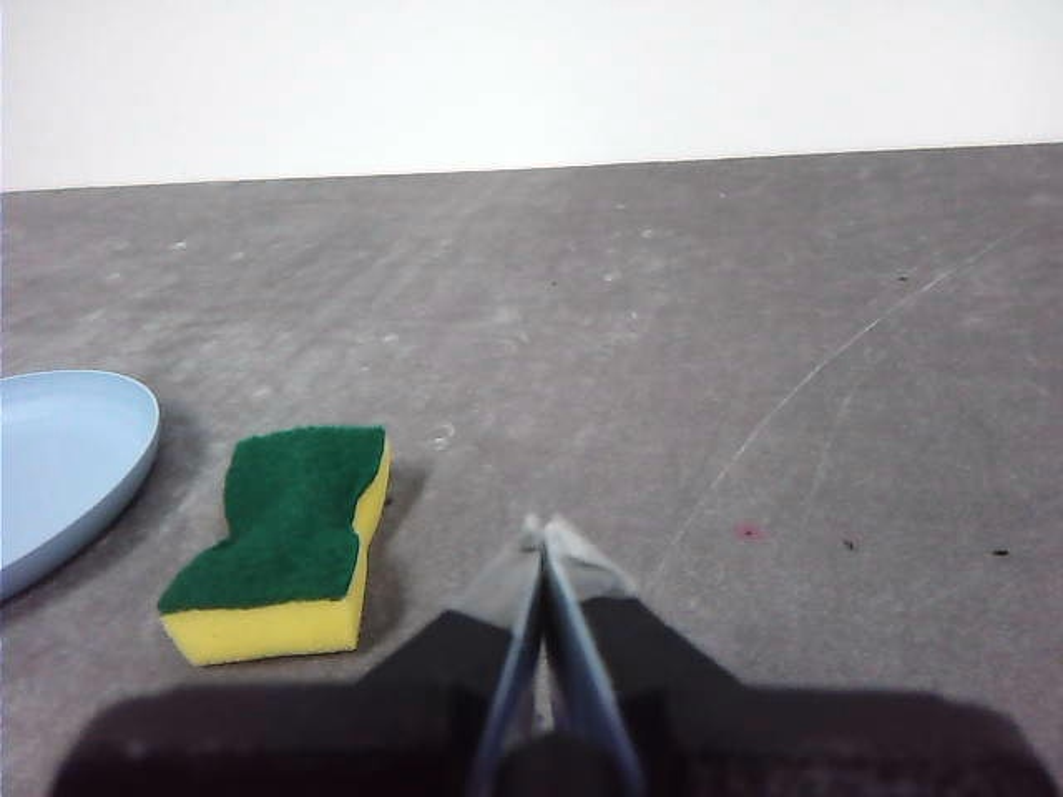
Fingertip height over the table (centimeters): 12.5
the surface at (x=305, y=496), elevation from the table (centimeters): 3.4
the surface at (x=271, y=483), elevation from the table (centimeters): 3.2
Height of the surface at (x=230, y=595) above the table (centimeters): 3.7
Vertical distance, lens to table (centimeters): 21.8
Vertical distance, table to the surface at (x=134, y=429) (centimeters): 1.6
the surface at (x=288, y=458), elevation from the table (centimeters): 3.6
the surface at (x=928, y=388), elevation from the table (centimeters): 0.0
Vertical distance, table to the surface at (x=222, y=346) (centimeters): 0.0
